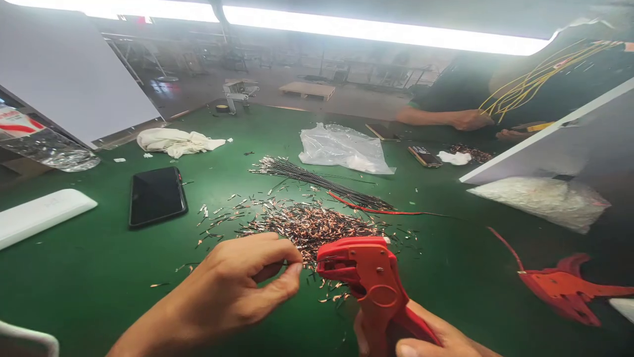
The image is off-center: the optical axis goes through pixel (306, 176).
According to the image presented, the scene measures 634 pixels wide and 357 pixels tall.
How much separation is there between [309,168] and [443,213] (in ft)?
1.07

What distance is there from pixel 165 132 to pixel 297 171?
0.35m

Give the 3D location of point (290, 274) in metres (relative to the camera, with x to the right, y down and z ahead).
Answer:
(-0.013, 0.106, 0.128)

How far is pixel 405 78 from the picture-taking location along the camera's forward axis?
5.16 m

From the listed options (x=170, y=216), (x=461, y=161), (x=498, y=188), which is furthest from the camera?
(x=461, y=161)

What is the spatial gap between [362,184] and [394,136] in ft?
1.28

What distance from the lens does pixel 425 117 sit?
0.63 meters

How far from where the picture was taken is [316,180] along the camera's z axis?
37.9cm

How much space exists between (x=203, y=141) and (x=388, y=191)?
52.2 cm

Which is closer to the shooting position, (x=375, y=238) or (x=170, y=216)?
(x=375, y=238)

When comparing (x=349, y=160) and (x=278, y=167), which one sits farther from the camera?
(x=349, y=160)

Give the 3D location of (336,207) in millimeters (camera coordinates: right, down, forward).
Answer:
(63, 83, 325)

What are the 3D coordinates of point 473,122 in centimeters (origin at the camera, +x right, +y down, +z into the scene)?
(55.6, -24.3, 51.8)

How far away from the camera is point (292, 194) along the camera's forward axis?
34.2 centimetres

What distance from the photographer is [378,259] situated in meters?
0.14

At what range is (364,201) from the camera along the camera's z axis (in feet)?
1.11

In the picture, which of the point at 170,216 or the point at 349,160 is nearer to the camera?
the point at 170,216

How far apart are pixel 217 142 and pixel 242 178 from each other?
0.20 metres

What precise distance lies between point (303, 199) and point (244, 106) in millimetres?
710

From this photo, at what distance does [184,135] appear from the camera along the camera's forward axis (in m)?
0.41

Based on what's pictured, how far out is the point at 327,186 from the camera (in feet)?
1.21

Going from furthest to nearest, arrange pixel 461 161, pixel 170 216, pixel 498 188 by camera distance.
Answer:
pixel 461 161 > pixel 498 188 > pixel 170 216

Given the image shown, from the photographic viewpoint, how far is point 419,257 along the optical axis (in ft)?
0.85
